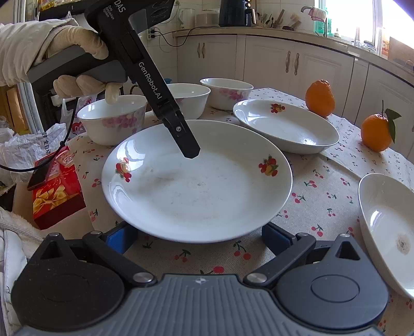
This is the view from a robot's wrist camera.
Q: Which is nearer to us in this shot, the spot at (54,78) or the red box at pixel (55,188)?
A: the spot at (54,78)
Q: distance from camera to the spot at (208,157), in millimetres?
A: 228 millimetres
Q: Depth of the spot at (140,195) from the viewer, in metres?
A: 0.176 metres
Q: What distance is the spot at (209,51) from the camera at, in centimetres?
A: 136.0 centimetres
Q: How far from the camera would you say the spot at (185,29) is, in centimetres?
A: 142.7 centimetres
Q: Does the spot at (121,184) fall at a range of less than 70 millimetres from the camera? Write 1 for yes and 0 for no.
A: 0
